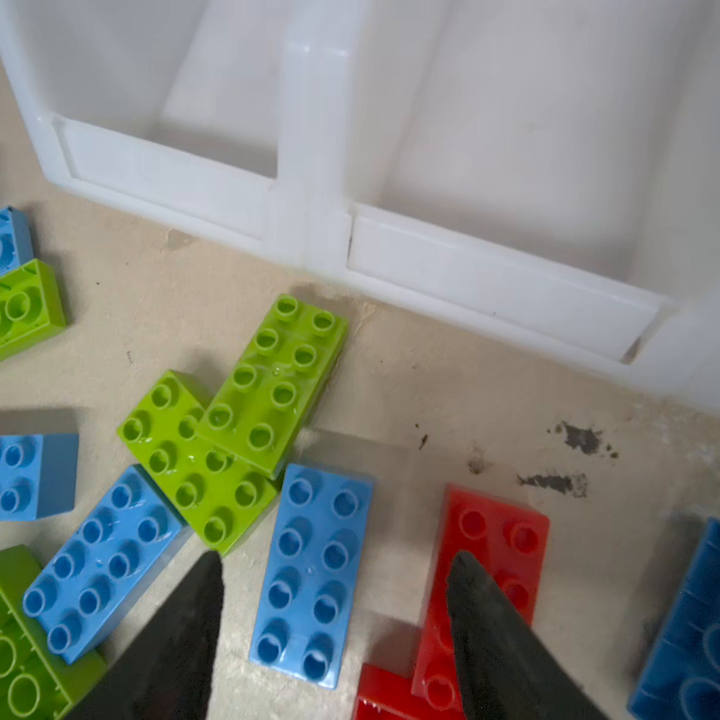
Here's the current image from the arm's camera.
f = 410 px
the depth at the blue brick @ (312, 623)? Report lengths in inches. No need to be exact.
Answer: 5 inches
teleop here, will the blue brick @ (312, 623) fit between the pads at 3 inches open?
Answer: Yes
